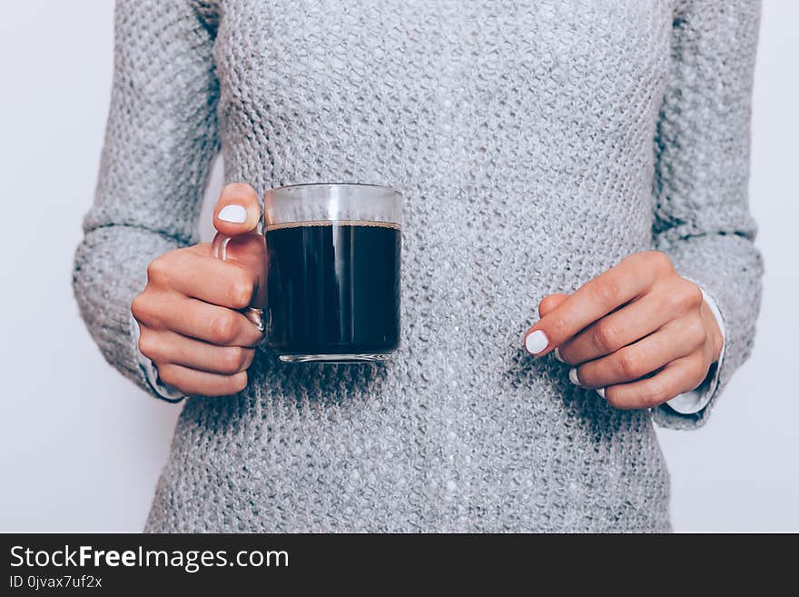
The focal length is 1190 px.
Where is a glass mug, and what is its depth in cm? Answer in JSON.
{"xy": [330, 272], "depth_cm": 68.6}
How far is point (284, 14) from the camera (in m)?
0.78
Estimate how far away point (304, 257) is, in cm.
68.7
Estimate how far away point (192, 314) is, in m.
0.71
